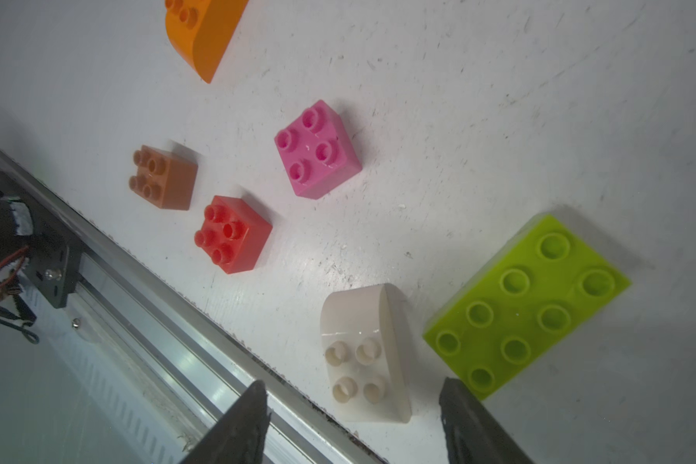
how to center the jaws on the lime oblong brick at (527, 305)? left or right, up or down, how much
No need to be exact. Answer in a sentence.
Jog 6 cm to the right and 3 cm up.
How far in front of the end effector tip, along its axis, is the white round-ended brick at (362, 352)? No need to be exact. Answer in a sentence.
It's 2 cm.
